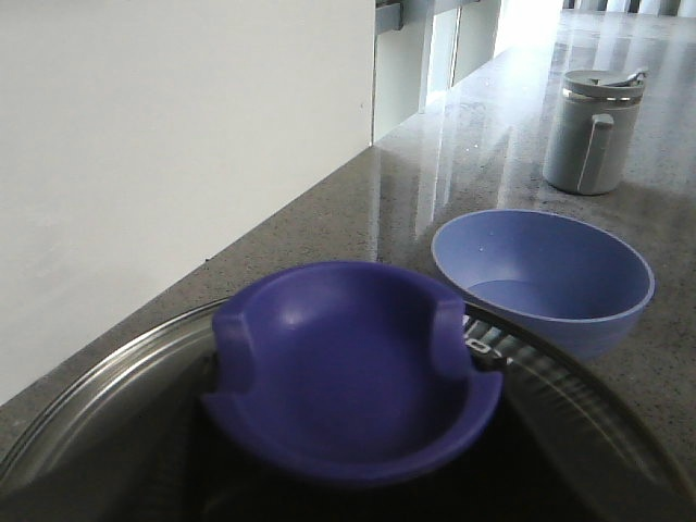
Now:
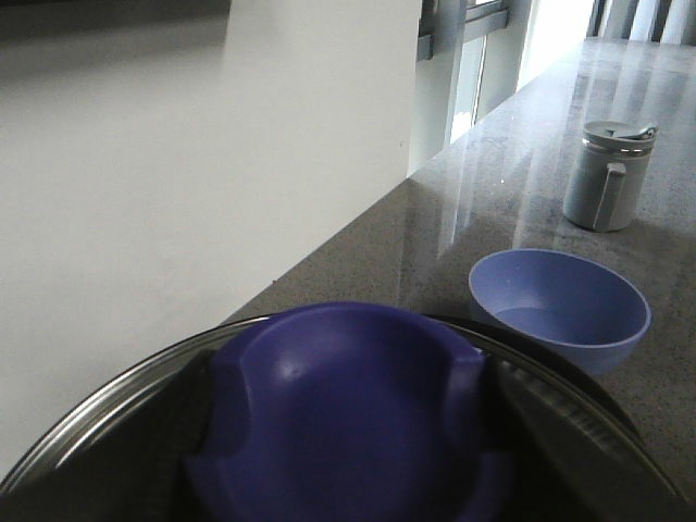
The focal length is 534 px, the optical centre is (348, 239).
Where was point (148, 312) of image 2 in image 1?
[19, 298]
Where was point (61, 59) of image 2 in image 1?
out of view
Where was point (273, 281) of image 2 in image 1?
[206, 259]
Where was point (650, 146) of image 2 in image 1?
[639, 94]
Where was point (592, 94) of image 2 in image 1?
[571, 60]
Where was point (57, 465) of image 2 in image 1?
on the gripper
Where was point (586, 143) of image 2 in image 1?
[568, 93]
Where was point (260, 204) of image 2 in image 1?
[178, 164]
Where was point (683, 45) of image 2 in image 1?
[661, 15]
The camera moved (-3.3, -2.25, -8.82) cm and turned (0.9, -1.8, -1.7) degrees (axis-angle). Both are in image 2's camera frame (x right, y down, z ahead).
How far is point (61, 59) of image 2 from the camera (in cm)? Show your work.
Match in image 1: out of view, so can't triangulate
Depth ≈ 30.8 cm
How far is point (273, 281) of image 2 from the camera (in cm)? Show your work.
Match in image 1: (206, 259)
Lens distortion: small
Without the rotation = (206, 259) rotated by (-0.9, 1.8, 1.7) degrees = (223, 263)
Shift in x = 223 − 273 = -50 px
Pixels from centre = 223 − 348 = -125 px
Depth = (focal length × move right − pixels from centre × move ahead) ÷ shift = (534 × (-3.3) − (-125) × (-8.82)) ÷ (-50) = (-1762.2 − 1102.5) ÷ (-50) = -2864.7 ÷ (-50) = 57.3 cm
